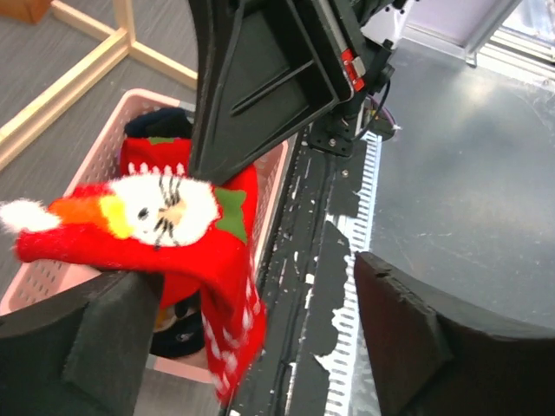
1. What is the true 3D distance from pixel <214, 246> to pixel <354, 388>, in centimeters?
About 37.4 centimeters
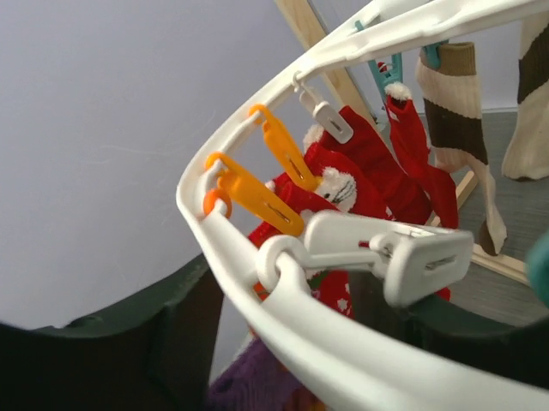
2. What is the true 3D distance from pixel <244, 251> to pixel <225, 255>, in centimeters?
About 0.6 centimeters
